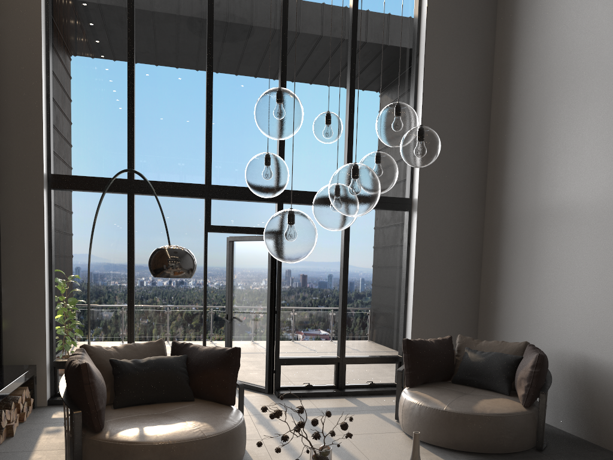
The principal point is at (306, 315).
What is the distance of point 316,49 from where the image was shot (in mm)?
6339

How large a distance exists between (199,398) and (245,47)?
4158mm

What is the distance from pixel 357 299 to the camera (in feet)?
22.2

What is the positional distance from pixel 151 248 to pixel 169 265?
286 cm

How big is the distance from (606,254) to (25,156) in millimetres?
5842

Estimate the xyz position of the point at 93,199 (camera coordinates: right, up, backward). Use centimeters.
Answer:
(-239, 131, -589)

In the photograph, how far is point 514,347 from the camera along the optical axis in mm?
5492

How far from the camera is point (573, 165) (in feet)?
17.4

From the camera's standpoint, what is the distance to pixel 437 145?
2.37m

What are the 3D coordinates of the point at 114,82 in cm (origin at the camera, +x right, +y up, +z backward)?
(-214, 259, -583)

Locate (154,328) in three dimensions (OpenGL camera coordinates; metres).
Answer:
(-1.79, -0.16, -6.18)

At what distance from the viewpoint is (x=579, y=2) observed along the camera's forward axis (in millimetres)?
5235

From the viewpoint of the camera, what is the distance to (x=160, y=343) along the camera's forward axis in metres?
4.82

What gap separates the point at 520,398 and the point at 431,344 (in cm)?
111

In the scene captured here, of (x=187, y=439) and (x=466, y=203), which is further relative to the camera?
(x=466, y=203)

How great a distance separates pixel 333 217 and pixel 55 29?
4.92 metres

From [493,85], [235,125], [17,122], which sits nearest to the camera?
[17,122]

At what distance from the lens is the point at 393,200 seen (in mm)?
6649

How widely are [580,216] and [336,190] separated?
3.91 metres

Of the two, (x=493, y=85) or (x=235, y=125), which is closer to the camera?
(x=235, y=125)

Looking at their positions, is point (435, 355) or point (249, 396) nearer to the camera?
point (435, 355)

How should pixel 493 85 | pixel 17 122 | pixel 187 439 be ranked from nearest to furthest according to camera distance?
1. pixel 187 439
2. pixel 17 122
3. pixel 493 85

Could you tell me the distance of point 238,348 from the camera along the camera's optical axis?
4.53 metres
